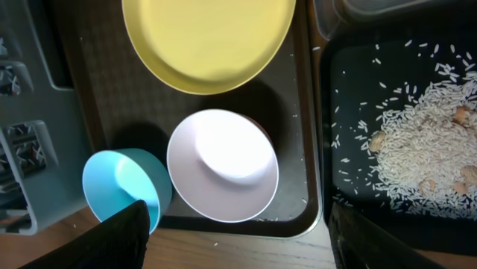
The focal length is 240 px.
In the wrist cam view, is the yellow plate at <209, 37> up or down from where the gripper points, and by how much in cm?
up: 5.7 cm
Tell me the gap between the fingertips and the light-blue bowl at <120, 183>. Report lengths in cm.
approximately 31.0 cm
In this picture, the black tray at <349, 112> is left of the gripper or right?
right
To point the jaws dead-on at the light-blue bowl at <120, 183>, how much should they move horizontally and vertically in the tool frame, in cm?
left: 17.1 cm, down: 14.1 cm
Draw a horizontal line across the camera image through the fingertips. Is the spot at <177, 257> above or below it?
below
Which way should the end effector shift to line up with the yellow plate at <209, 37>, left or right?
left
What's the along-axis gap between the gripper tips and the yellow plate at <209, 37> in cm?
approximately 20.4 cm
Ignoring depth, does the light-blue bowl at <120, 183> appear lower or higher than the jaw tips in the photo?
higher
